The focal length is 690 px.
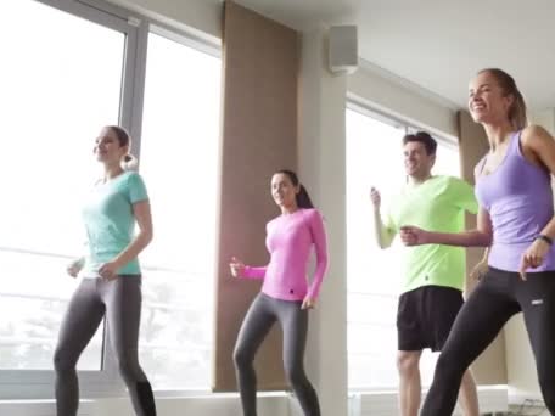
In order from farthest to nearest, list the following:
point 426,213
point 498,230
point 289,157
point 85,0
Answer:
point 289,157, point 85,0, point 426,213, point 498,230

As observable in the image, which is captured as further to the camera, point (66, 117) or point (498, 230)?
point (66, 117)

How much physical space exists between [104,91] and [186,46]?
611mm

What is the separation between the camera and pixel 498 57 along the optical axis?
4.42 m

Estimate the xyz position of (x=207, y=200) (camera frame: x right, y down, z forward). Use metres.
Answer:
(-0.37, -0.04, 3.67)

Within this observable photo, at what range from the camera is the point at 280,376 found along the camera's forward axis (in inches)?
139

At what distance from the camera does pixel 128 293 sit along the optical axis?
2311mm

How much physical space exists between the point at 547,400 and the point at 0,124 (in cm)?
245

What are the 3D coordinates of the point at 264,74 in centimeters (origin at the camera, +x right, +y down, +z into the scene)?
(-7, -72, 375)

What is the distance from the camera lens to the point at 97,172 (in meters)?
3.20

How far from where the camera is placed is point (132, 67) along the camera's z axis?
3.32 metres

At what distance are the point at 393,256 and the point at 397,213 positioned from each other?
7.05 feet

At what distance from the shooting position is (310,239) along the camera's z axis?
9.97 ft

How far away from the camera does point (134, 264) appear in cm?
238

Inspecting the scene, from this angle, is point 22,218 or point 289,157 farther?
point 289,157

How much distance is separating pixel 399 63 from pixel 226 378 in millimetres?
2395

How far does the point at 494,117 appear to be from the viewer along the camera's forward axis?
73.7 inches

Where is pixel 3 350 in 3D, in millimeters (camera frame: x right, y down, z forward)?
(-1236, 644, 3117)

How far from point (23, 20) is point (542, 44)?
2.98 m

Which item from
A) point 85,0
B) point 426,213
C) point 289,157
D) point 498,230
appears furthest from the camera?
point 289,157

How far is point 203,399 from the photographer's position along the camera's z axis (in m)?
3.13

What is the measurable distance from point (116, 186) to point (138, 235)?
21cm

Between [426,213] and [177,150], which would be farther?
[177,150]
